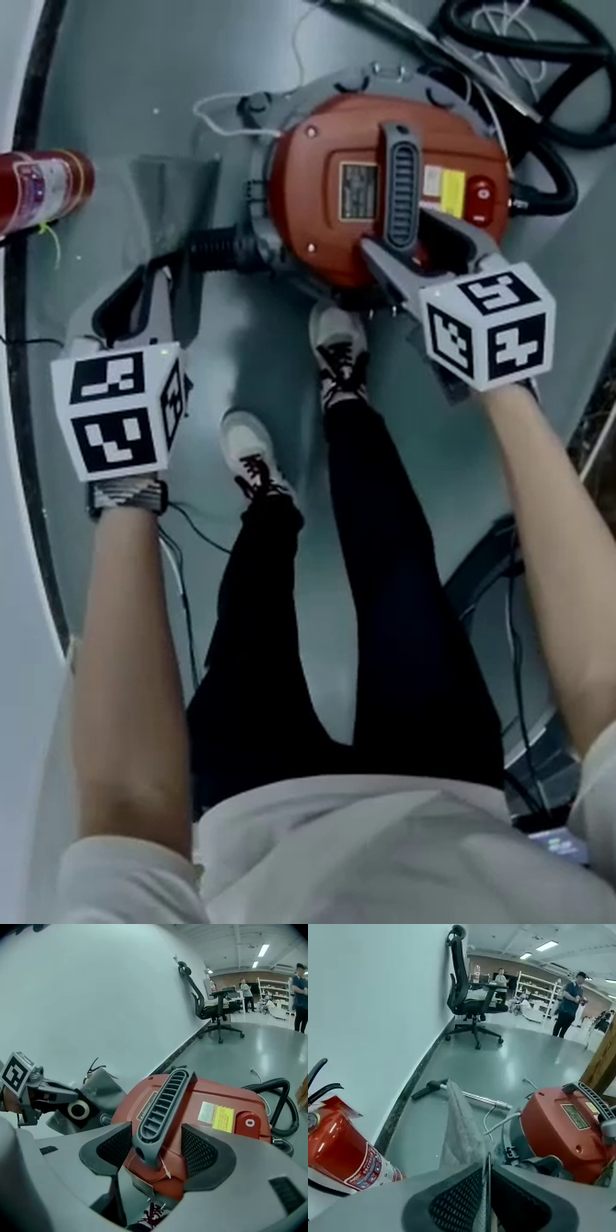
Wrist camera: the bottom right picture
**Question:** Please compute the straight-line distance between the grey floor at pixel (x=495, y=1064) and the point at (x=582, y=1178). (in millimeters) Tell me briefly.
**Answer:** Straight line: 1134 mm.

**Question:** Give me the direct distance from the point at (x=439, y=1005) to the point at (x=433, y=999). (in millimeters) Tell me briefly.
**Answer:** About 230 mm.

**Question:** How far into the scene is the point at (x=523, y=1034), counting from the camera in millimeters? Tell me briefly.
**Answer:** Close to 2123 mm.

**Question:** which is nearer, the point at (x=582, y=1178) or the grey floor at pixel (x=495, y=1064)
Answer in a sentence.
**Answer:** That would be the point at (x=582, y=1178).

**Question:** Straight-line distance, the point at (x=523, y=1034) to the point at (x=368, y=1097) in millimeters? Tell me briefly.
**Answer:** Estimated: 2264 mm.

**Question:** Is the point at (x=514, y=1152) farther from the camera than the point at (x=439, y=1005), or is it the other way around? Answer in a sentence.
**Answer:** My answer is the point at (x=439, y=1005).

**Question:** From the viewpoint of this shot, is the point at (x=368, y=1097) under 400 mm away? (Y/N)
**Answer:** N

